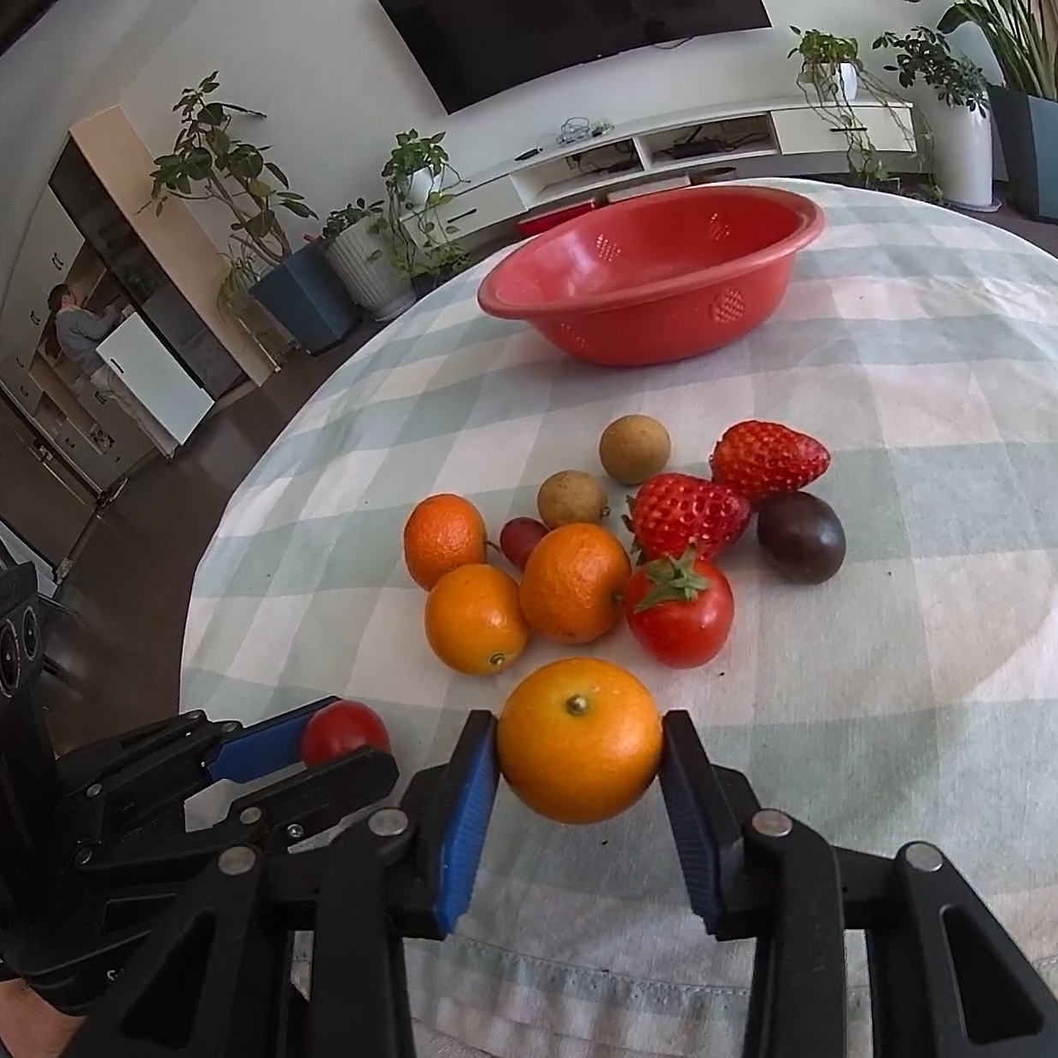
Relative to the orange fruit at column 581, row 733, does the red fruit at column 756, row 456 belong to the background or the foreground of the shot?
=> The background.
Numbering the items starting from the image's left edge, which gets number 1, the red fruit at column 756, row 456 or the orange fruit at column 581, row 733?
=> The orange fruit.
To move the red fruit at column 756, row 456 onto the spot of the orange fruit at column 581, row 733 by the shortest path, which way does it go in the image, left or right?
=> Left.
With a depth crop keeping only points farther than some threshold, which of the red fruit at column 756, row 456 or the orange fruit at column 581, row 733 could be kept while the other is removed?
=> The red fruit.
